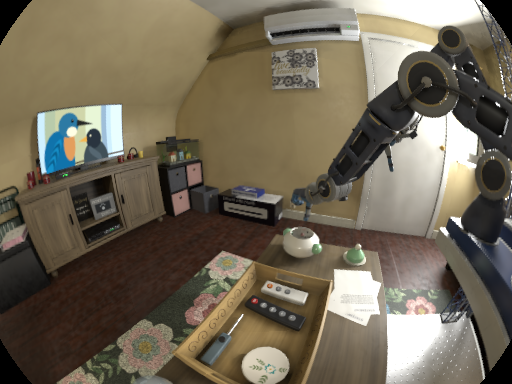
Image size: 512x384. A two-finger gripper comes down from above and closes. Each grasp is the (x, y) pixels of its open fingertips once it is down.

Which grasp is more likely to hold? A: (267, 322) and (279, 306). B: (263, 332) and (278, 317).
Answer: A

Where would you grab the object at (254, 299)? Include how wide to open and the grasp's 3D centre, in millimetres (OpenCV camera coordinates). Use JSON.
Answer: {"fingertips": [[268, 323], [272, 302]], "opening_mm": 70, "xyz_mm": [37, 306, 378]}

